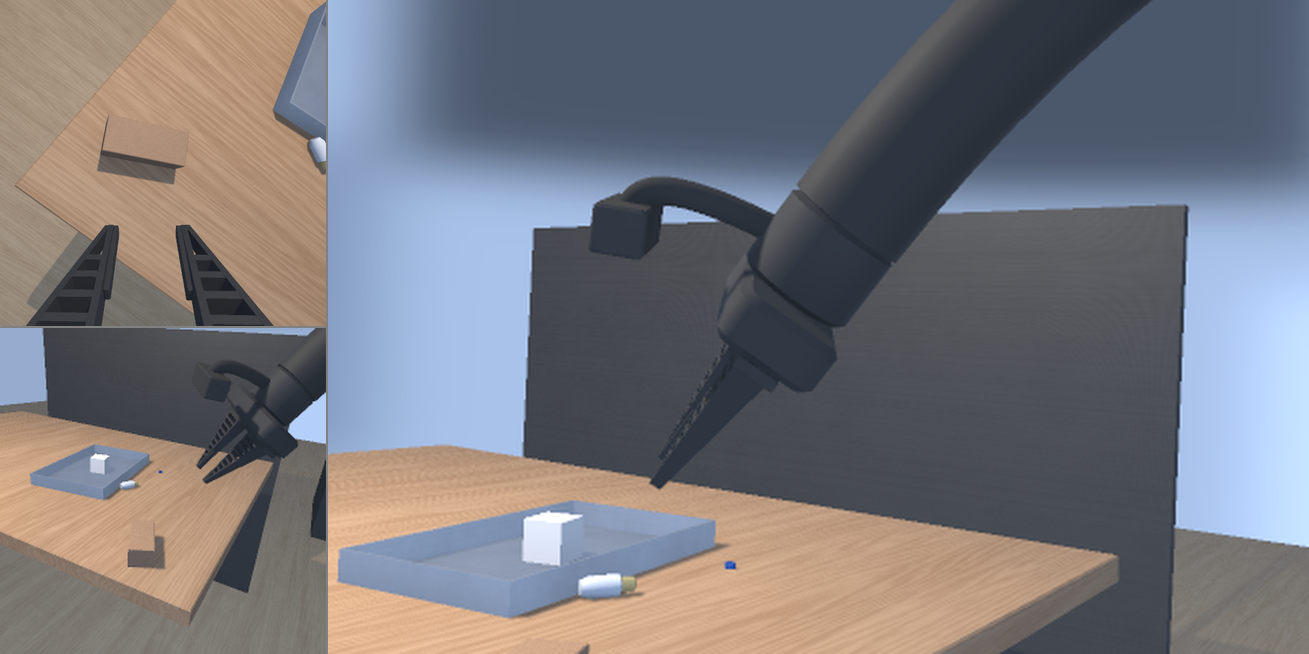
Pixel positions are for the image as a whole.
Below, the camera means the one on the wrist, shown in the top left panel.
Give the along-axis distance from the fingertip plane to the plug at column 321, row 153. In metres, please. about 0.204 m
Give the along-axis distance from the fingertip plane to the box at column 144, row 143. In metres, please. about 0.136 m
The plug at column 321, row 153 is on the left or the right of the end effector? right
